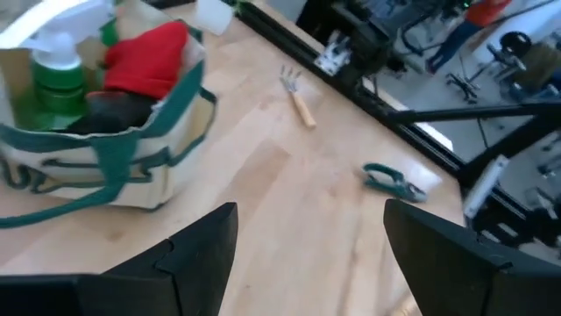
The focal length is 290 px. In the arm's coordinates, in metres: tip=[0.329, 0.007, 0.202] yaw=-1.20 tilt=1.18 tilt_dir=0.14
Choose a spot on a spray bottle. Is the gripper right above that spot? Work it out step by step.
Spray bottle: pixel (57, 75)
Spot straight below the gripper: below the picture
Gap right in the picture ≈ -0.146 m
Gap up in the picture ≈ 0.121 m
Picture right, in the arm's axes = (cos(yaw), sin(yaw)) = (cos(-1.20), sin(-1.20)) = (0.362, -0.932)
Picture up, in the arm's axes = (-sin(yaw), cos(yaw)) = (0.932, 0.362)
Move = gap right · picture right + gap up · picture up = -0.146 · (0.362, -0.932) + 0.121 · (0.932, 0.362) = (0.060, 0.180) m
Goal = tip + move = (0.329, 0.007) + (0.060, 0.180) = (0.389, 0.187) m
Distance to move = √(0.060² + 0.180²) = 0.190 m
Lined up (within 0.02 m)? 0.190 ≥ 0.02, so no
